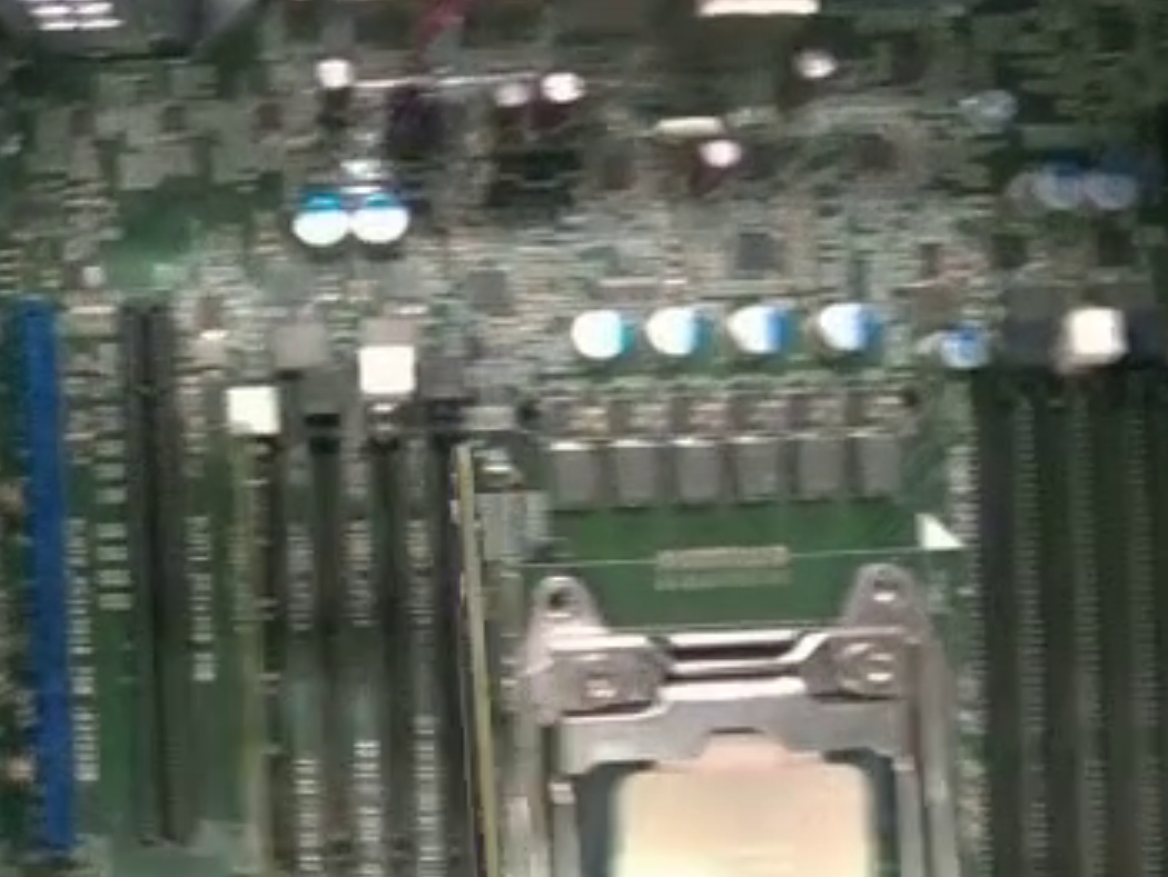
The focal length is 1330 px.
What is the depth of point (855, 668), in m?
0.224
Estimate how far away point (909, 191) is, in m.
0.228
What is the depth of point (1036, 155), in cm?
22.9
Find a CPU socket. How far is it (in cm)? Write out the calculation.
Location: (742, 818)
Endpoints: (540, 846), (956, 820)
Apparent size = sqrt((956 - 540)**2 + (846 - 820)**2) = 417 px
Physical size ~ 7.2 cm
Distance = focal length * physical size / apparent size = 1330 * 7.2 / 417 = 23.0 cm
